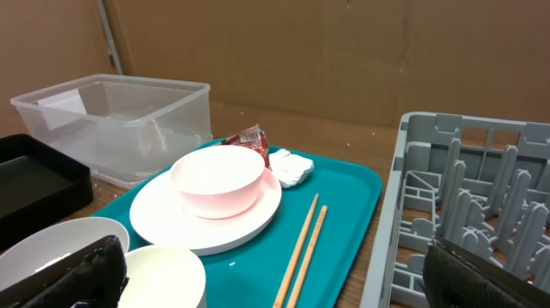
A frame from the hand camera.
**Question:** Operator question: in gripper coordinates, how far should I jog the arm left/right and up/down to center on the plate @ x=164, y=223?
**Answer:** left: 132 millimeters, down: 178 millimeters

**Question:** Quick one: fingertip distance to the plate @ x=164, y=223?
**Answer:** 318 millimeters

